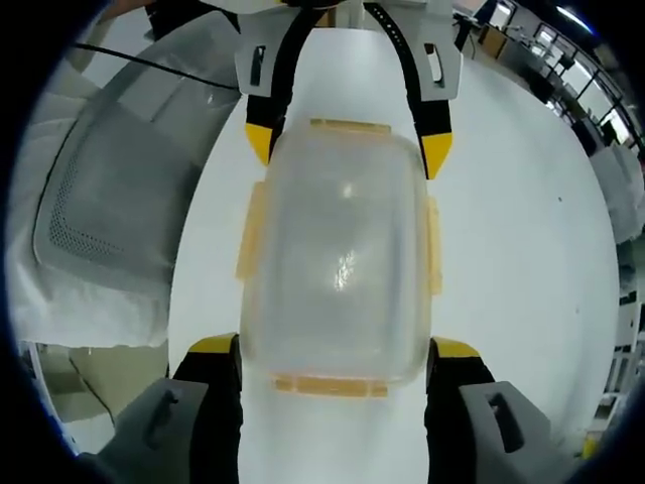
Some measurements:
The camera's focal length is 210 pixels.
Input: Does the spot at pixel x=177, y=236 appear deeper in the image than the spot at pixel x=374, y=357?
1. Yes
2. No
Output: 1
Input: How far from the camera would you say the spot at pixel x=250, y=157 is?
1. 9 inches
2. 13 inches
Output: 1
Input: Between the spot at pixel x=387, y=194 and the spot at pixel x=284, y=318, which is nearer the lens?
1. the spot at pixel x=284, y=318
2. the spot at pixel x=387, y=194
Output: 1
Input: How far is the spot at pixel x=503, y=328 from where the picture was taken?
1. 7 inches
2. 9 inches
3. 13 inches
Output: 1
Input: How far is the spot at pixel x=374, y=357 to the spot at pixel x=284, y=318?
Output: 2 inches.
